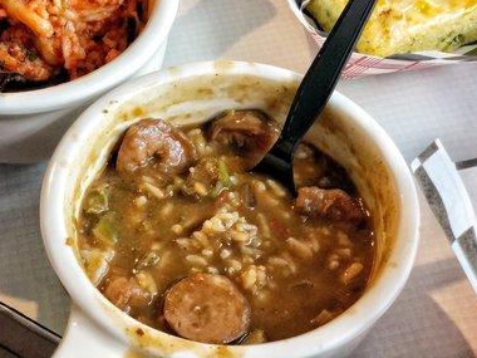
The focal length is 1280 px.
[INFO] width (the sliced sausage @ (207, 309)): 3 cm
